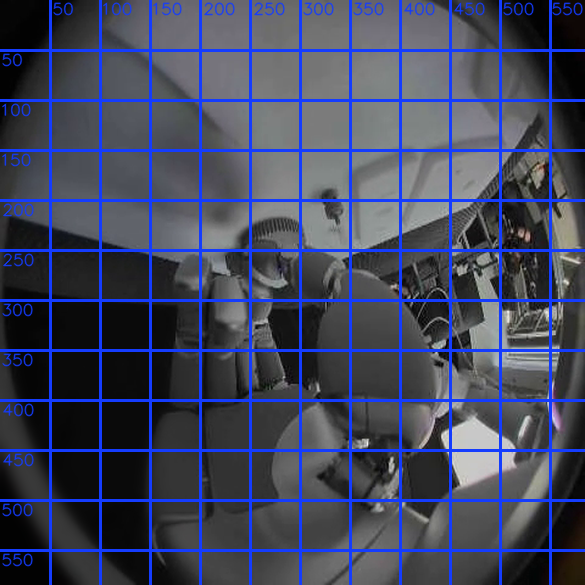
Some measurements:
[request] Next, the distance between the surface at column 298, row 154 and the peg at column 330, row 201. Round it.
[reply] Roughly 4 centimeters.
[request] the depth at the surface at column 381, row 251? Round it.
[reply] Roughly 29 centimeters.
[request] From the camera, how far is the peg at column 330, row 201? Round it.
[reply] Roughly 11 centimeters.
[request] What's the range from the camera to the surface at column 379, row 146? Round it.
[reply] Roughly 8 centimeters.
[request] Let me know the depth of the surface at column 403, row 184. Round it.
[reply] Roughly 11 centimeters.
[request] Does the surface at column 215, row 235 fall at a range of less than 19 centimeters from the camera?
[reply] Yes.
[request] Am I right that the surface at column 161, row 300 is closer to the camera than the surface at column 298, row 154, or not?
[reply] No.
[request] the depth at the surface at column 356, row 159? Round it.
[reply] Roughly 9 centimeters.
